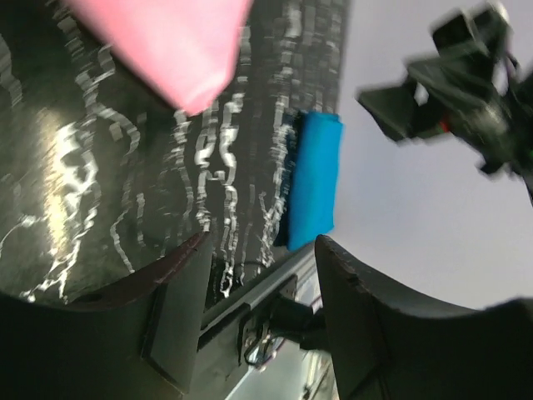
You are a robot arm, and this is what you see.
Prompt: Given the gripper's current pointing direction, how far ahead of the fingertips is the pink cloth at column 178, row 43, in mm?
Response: roughly 139mm

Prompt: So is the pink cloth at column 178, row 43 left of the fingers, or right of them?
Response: left

